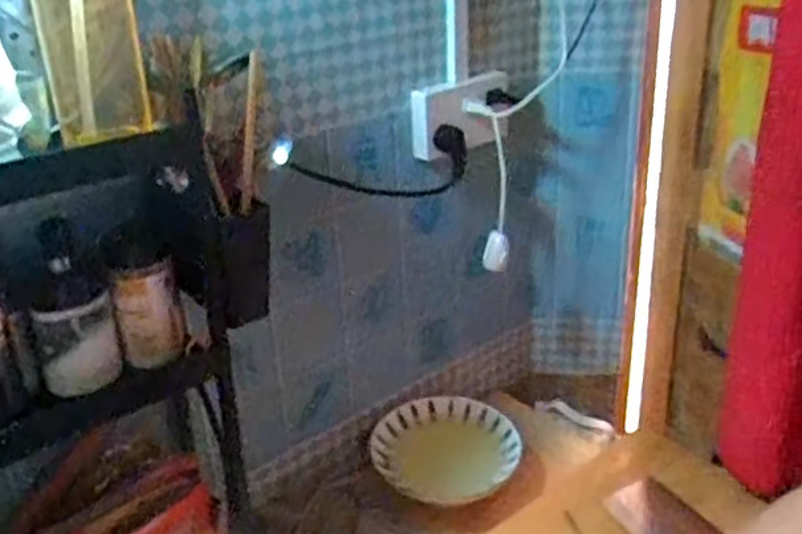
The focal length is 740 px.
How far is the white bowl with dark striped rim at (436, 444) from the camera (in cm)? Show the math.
Edges: (368, 450), (524, 450)
True size ~ 21.1 cm
Apparent size = 524 - 368 = 156 px
Distance = focal length * true size / apparent size = 740 * 21.1 / 156 = 100.1 cm
